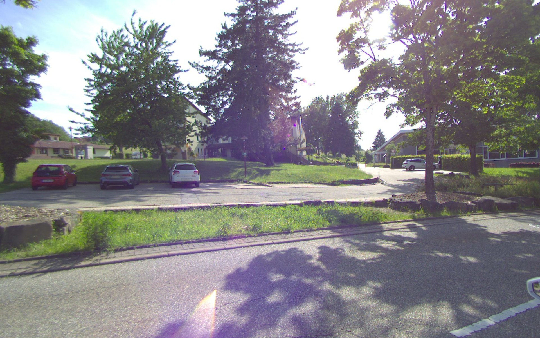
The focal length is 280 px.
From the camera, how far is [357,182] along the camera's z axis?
21.2m

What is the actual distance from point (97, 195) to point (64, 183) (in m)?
5.47

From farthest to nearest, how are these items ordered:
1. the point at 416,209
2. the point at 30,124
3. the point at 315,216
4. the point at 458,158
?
the point at 458,158 → the point at 30,124 → the point at 416,209 → the point at 315,216

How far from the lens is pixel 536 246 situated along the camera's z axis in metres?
5.51

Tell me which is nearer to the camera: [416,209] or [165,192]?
[416,209]

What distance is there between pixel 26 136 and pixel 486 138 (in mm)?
35930

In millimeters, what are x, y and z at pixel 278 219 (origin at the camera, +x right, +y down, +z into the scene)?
(158, 1203, 7189)

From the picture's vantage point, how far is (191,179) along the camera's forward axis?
59.7ft

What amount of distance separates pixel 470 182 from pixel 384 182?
7355 mm

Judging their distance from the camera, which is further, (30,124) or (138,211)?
(30,124)

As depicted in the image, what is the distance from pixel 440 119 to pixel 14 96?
1359 inches

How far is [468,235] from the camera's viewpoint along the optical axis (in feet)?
20.7

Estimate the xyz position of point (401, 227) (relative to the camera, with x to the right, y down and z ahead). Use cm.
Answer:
(335, 139, 716)

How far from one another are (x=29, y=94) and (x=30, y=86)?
3.59 ft

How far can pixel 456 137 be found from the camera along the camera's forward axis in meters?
23.6

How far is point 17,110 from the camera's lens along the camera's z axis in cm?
1701

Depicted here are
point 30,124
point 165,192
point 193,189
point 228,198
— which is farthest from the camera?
point 30,124

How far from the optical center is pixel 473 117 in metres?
22.6

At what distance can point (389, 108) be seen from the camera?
33.1ft

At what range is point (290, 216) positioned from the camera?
24.1 feet

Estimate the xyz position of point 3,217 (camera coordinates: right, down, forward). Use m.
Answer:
(-4.77, 0.80, 4.92)

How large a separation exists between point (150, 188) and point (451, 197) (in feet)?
49.9

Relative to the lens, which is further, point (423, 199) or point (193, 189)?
point (193, 189)
